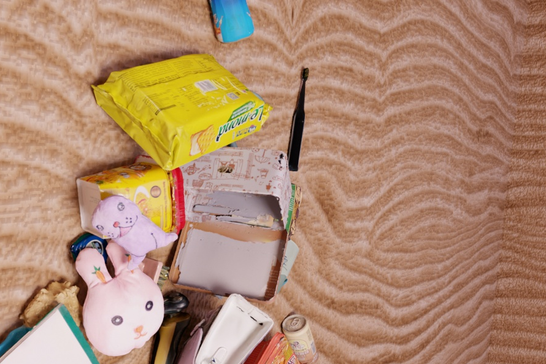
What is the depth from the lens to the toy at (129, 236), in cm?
73.1
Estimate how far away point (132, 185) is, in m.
0.74
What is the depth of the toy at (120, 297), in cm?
78.5
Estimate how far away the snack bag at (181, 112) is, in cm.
82.1
